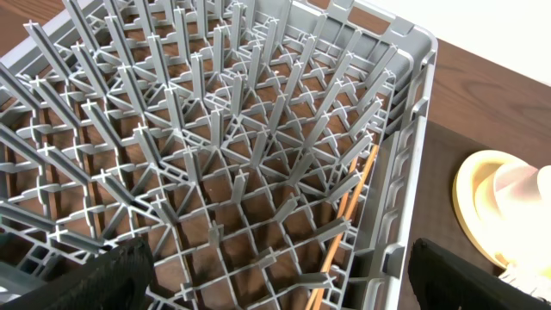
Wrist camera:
1. Report the depth value at point (79,91). Answer in cm. Reply in plain English.
34.6 centimetres, roughly.
2. Measure the straight-line distance from point (270,239) to point (522,27). Answer in cm. Reply in plain English.
They're about 57.8 centimetres apart.
3. Work out how far point (270,239) is from the camera's viewpoint. Answer in cm. Reply in plain English.
Somewhere near 32.3 centimetres.
4. Is point (306,60) nearer to the camera than point (522,27), or the other way round? Reply in plain English.
Point (306,60) sits closer.
